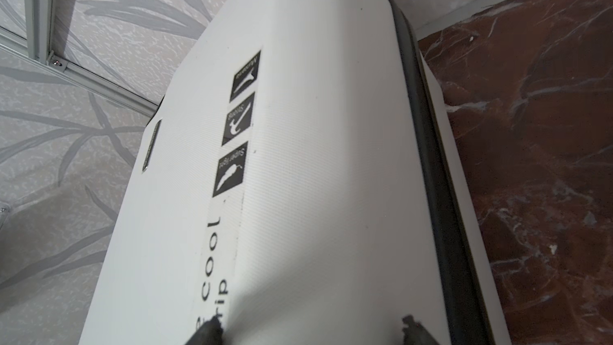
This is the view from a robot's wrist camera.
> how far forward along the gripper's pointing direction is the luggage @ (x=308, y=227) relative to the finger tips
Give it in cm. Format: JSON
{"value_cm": 1.7}
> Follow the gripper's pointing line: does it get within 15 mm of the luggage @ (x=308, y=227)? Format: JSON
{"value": false}
